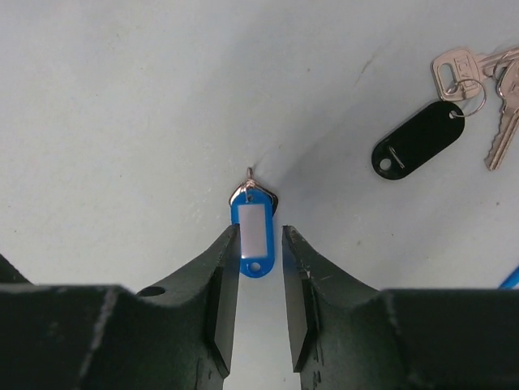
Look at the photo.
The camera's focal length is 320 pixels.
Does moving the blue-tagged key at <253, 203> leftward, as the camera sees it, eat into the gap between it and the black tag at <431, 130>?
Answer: No.
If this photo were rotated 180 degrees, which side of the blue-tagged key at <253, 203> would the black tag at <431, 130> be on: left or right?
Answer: Left.
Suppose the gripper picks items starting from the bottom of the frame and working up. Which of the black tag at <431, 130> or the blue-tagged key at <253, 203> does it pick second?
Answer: The black tag.
